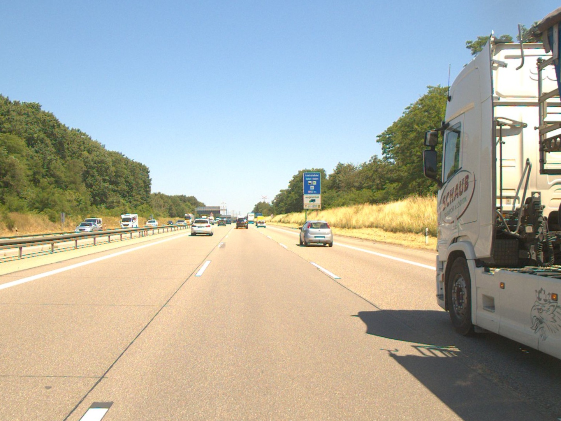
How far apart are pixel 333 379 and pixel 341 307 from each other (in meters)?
5.21

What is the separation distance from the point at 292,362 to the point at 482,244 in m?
3.08

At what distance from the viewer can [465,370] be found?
661 cm

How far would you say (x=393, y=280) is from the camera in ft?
54.5

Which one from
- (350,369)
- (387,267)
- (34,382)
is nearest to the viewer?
(34,382)

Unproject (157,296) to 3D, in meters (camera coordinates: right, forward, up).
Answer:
(-2.43, 12.36, -1.61)

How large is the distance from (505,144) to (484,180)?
68cm

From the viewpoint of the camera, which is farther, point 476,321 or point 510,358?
point 476,321

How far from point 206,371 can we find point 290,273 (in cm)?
1147

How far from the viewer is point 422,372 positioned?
637cm

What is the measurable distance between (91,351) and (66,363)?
0.58 metres

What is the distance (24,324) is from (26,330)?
17.5 inches

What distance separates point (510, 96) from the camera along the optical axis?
740 centimetres

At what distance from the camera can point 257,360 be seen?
695 cm

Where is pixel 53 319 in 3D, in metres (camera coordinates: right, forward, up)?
(-3.38, 9.24, -1.56)

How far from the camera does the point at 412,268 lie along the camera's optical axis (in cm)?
2057

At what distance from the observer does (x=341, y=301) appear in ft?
39.5

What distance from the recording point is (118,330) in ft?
27.6

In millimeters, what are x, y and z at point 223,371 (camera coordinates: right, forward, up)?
(-588, 6408, -1570)

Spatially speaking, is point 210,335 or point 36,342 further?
point 210,335

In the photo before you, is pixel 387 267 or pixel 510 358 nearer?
pixel 510 358

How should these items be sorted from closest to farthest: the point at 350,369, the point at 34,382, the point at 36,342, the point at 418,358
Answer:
the point at 34,382
the point at 350,369
the point at 418,358
the point at 36,342

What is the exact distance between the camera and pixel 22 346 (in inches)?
291
